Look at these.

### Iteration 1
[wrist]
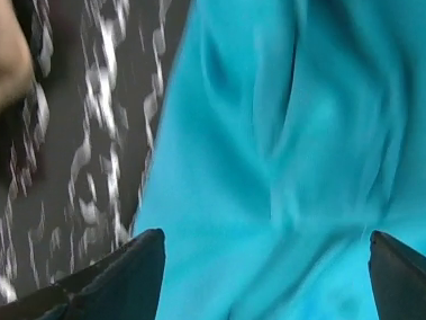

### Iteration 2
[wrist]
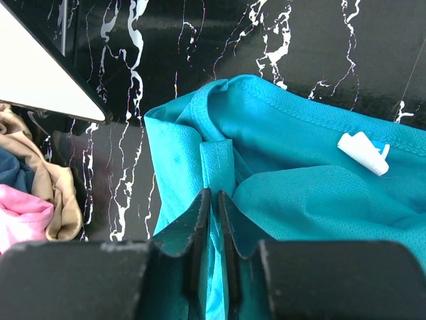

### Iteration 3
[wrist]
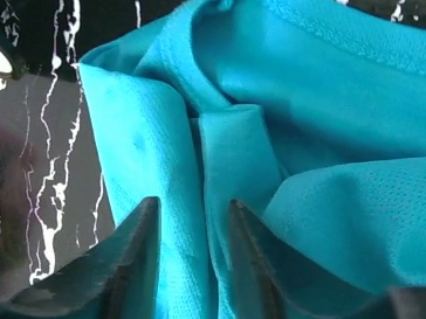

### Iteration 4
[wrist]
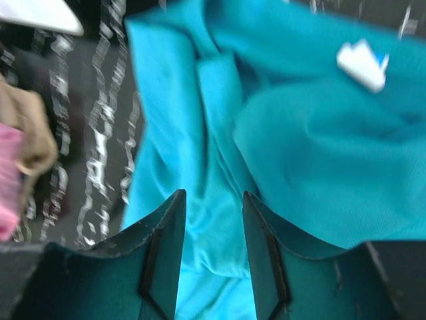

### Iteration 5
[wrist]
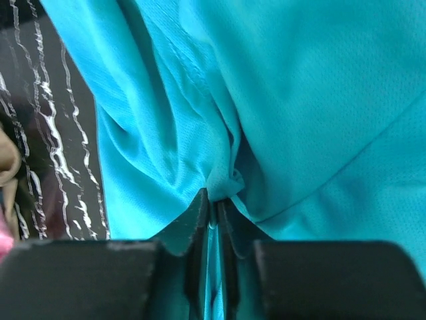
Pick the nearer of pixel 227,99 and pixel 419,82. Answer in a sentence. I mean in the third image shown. The nearer to the camera, of pixel 227,99 and pixel 419,82, is pixel 419,82.
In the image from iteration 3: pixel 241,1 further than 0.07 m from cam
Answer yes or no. yes
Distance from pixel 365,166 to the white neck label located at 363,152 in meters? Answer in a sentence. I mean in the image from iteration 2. The 3D distance between the white neck label located at 363,152 and pixel 365,166 comes to 0.009 m.
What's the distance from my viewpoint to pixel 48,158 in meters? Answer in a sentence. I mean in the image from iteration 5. Pixel 48,158 sits 0.247 m from the camera.
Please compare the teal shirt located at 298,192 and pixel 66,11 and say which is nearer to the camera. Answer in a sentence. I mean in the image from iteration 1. Between the teal shirt located at 298,192 and pixel 66,11, the lens is nearest to the teal shirt located at 298,192.
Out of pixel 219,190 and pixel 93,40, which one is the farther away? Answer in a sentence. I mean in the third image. As for pixel 219,190 and pixel 93,40, the farther away is pixel 93,40.
